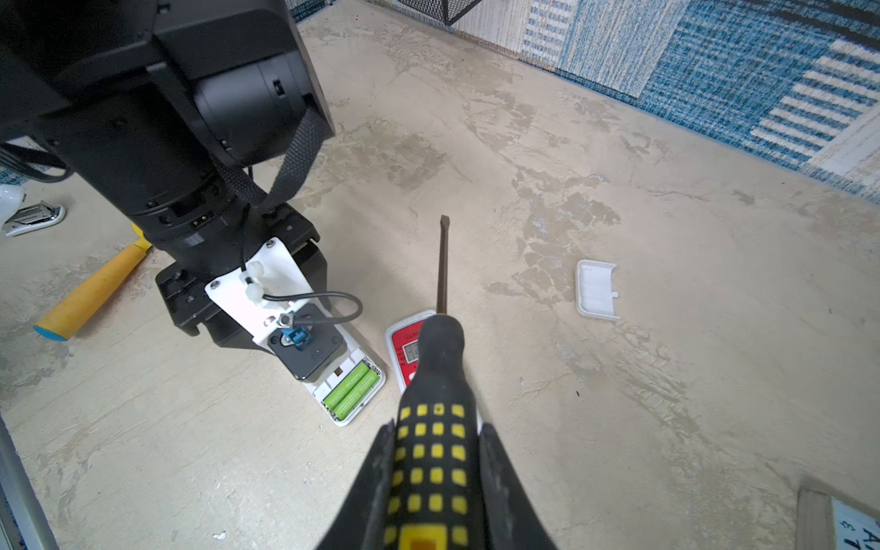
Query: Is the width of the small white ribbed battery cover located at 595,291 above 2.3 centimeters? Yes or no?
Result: yes
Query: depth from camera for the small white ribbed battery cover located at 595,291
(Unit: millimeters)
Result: 304 millimeters or so.
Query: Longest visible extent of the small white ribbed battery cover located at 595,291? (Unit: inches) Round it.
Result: That's around 2 inches.
